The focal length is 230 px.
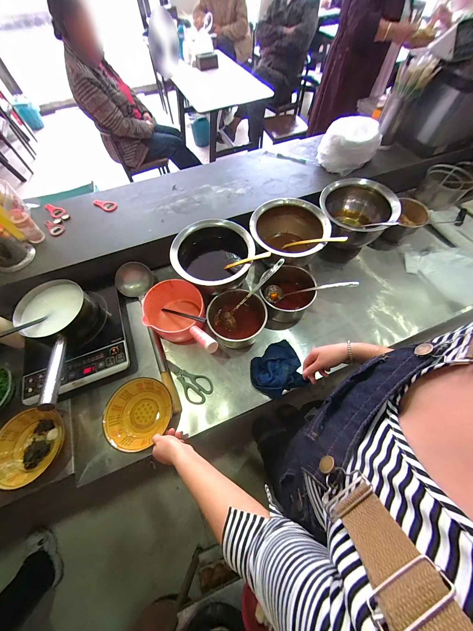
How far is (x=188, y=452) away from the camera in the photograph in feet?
1.521

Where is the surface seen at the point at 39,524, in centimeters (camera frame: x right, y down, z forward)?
(-90.8, 96.4, 104.0)

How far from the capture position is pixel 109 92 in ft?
4.602

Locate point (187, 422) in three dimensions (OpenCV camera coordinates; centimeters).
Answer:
(-13.1, 28.6, 60.4)

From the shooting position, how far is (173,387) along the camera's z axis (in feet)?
2.037

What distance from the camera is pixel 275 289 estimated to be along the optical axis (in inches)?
29.59

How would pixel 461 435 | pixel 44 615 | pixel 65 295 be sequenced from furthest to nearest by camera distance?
pixel 44 615 > pixel 65 295 > pixel 461 435

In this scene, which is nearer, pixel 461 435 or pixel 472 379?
pixel 461 435

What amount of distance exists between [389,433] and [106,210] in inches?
38.30

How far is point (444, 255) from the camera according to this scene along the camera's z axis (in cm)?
79.0

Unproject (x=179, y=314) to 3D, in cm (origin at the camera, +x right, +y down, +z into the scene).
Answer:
(-17.5, -0.4, 69.0)

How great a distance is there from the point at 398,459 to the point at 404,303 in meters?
0.723

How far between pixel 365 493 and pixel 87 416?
26.96 inches

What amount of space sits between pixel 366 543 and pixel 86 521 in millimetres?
1426

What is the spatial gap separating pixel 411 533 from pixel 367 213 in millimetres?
948

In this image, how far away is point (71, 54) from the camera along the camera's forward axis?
126.8 cm

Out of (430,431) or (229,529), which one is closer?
(430,431)

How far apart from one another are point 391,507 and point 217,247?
2.525 feet

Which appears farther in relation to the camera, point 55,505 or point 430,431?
point 55,505

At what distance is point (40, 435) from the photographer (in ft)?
1.885

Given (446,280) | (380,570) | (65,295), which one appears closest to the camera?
(380,570)

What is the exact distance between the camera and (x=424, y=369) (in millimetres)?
224

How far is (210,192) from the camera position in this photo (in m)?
0.821
